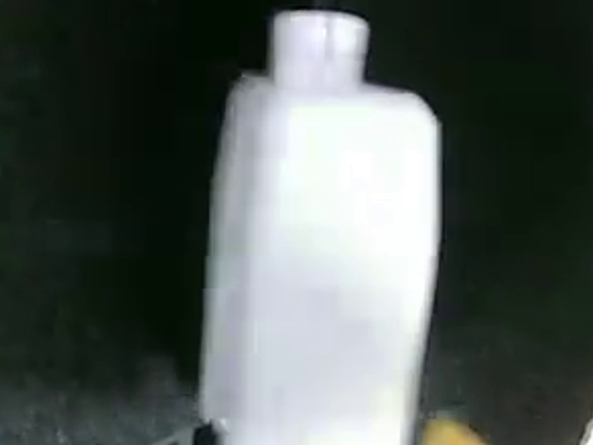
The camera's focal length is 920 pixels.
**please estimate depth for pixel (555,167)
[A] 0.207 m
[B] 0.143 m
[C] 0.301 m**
B

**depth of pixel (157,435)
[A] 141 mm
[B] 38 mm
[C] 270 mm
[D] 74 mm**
A

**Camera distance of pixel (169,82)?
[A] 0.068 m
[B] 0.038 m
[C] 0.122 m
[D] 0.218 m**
C

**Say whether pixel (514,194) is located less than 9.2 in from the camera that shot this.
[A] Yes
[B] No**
A

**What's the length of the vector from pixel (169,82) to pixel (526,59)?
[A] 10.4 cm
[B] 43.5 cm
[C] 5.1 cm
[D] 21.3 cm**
C

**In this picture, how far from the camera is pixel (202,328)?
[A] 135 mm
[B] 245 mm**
A

